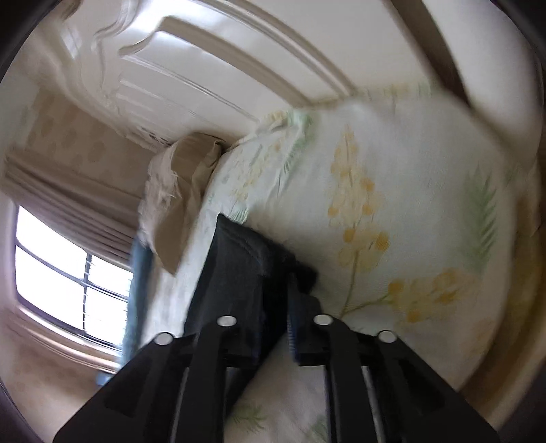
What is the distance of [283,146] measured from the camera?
0.212 metres

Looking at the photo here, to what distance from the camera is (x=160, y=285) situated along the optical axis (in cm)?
68.1

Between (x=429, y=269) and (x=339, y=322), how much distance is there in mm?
48

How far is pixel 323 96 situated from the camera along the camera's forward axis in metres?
0.195

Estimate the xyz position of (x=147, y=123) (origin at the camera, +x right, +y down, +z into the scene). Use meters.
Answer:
(-0.457, -0.379, 0.569)

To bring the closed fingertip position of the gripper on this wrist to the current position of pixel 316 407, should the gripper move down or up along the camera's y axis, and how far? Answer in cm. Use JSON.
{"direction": "down", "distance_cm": 6.3}

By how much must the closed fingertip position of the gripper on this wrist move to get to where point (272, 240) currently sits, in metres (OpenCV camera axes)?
(-0.005, -0.028, 0.039)

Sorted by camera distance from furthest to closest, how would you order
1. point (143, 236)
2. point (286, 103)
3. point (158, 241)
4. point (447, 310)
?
point (143, 236)
point (158, 241)
point (286, 103)
point (447, 310)

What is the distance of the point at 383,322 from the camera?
3.33 inches

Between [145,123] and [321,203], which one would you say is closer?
[321,203]

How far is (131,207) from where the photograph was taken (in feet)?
4.575

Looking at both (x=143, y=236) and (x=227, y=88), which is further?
(x=143, y=236)

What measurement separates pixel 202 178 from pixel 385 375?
50.8cm

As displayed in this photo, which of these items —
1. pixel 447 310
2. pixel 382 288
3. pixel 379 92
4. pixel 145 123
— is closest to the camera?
pixel 447 310

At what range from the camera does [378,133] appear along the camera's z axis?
0.118 meters

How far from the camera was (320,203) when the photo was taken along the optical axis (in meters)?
0.141

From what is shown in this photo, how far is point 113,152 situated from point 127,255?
816 mm

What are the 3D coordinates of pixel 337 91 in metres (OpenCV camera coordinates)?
(0.062, -0.143, 0.176)

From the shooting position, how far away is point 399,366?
50 millimetres

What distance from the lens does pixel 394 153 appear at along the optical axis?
10.5cm

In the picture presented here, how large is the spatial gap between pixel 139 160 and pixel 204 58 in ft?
4.900

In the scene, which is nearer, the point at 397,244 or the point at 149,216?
the point at 397,244

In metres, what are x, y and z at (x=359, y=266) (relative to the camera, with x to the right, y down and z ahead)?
(0.044, 0.019, 0.105)

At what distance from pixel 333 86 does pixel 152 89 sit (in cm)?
36.2

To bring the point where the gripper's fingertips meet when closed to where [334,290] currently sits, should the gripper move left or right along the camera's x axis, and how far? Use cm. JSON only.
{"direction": "right", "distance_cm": 3.1}

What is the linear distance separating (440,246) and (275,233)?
123 millimetres

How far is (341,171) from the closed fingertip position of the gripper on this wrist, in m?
0.087
